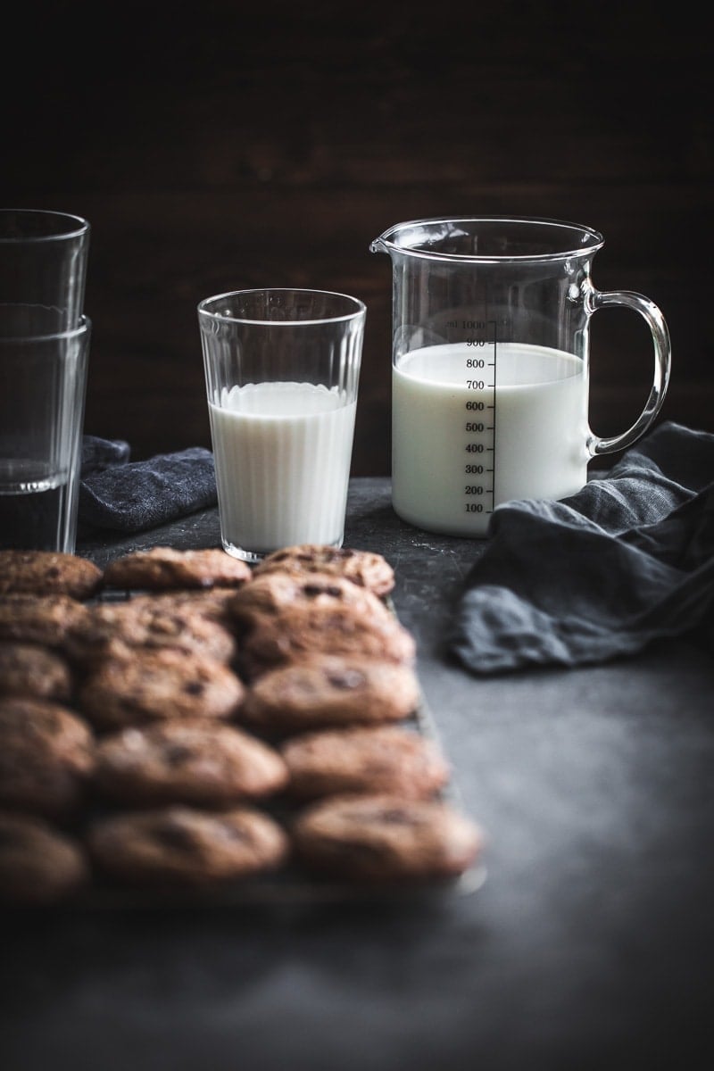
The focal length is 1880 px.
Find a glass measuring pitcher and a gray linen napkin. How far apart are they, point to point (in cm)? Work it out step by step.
Glass measuring pitcher: pixel (498, 364), depth ≈ 91.7 cm
Gray linen napkin: pixel (141, 486), depth ≈ 97.0 cm
Gap in the image plane ≈ 18.9 cm
Depth gap = 97.0 - 91.7 = 5.3 cm
Distance = √(gap in the image plane² + depth gap²) = √(18.9² + 5.3²) = 19.6 cm
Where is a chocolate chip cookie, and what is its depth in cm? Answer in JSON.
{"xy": [187, 845], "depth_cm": 64.5}
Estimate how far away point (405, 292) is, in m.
0.936
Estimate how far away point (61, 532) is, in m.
0.884
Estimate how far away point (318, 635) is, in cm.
77.0
